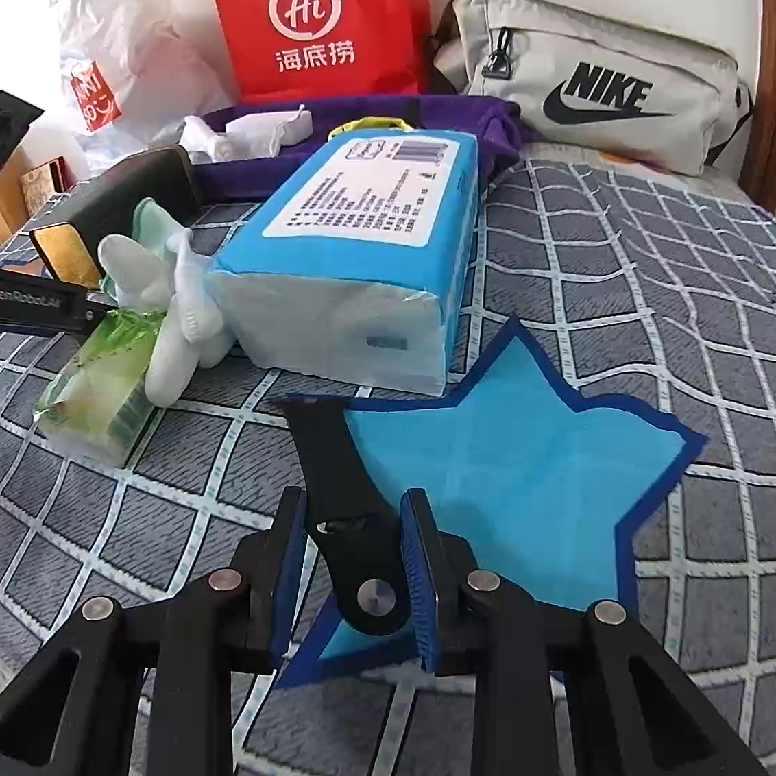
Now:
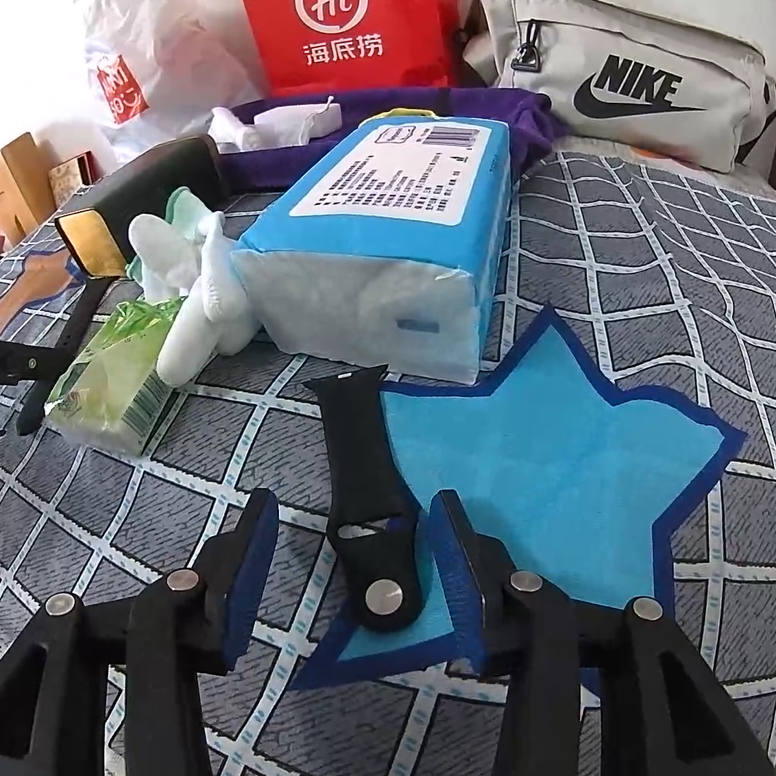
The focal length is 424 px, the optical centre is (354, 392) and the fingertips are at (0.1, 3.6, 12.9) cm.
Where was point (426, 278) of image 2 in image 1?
[394, 300]
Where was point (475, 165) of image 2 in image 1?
[443, 182]
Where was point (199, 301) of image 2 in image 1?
[177, 323]
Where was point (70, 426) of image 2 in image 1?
[58, 435]
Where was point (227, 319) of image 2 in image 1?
[204, 339]
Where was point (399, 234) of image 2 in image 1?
[368, 256]
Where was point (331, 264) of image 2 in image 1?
[303, 285]
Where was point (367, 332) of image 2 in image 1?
[339, 348]
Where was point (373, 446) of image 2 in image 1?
[346, 456]
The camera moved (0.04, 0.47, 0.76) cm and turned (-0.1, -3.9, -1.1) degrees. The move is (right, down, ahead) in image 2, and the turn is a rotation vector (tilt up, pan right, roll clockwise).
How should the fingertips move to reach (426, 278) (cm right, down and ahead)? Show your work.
Same point in image 1: (394, 300)
Lens distortion: too large to triangulate
Depth by eye ≈ 12.4 cm
Right of the camera ≈ 2.2 cm
Down from the camera ≈ -3.5 cm
From the fingertips = (right, down, depth) − fingertips = (2.2, -3.5, 12.4) − (0.1, 3.6, 12.9) = (2.1, -7.1, -0.5) cm
If I closed now, would that point be between the fingertips? no
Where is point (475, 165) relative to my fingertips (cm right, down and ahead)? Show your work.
Same point in image 1: (443, 182)
Lens distortion: too large to triangulate
Depth by eye ≈ 15.5 cm
Right of the camera ≈ 5.1 cm
Down from the camera ≈ -9.6 cm
From the fingertips = (right, down, depth) − fingertips = (5.1, -9.6, 15.5) − (0.1, 3.6, 12.9) = (5.0, -13.2, 2.6) cm
If I closed now, would that point be between the fingertips? no
